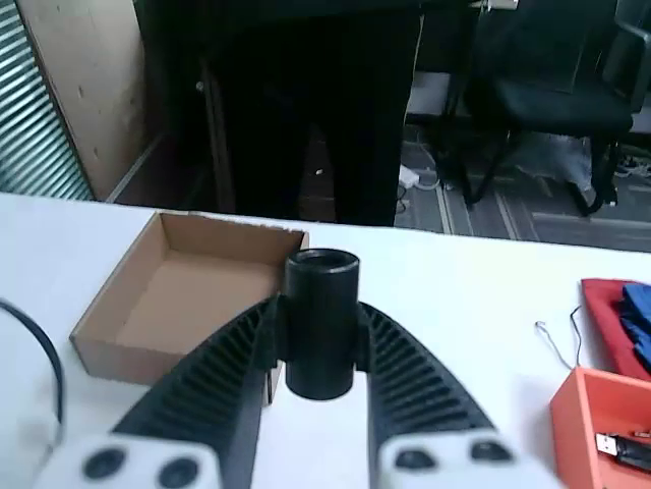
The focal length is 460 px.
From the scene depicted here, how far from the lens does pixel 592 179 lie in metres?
1.679

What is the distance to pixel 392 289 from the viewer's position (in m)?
0.447

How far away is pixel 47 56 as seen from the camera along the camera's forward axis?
37.36 inches

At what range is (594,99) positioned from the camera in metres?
1.448

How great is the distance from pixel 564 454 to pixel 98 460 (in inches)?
13.38

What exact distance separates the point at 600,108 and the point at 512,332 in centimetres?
128.8

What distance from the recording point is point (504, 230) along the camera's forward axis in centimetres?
150.7

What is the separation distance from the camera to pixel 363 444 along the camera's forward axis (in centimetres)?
33.4

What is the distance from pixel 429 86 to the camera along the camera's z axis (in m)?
1.776

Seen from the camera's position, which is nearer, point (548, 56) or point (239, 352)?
point (239, 352)

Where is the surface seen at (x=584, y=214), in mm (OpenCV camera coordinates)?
(862, -104, 1589)

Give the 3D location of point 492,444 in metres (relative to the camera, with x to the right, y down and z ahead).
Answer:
(0.027, 0.034, 0.079)

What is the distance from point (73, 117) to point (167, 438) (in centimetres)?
116.4

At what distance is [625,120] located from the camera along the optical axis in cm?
139.6

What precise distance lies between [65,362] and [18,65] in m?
0.788

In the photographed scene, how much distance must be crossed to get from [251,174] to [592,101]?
1.134 m

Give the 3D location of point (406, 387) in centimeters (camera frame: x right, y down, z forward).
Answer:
(1.5, 3.0, 9.5)

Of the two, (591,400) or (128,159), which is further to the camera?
(128,159)

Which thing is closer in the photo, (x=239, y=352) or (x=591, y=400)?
(x=239, y=352)

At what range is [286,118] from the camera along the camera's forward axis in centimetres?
86.6

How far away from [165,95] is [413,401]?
157.0 centimetres

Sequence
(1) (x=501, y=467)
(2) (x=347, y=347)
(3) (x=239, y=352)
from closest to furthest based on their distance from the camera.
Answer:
1. (1) (x=501, y=467)
2. (3) (x=239, y=352)
3. (2) (x=347, y=347)

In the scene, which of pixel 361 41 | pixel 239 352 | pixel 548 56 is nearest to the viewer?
pixel 239 352
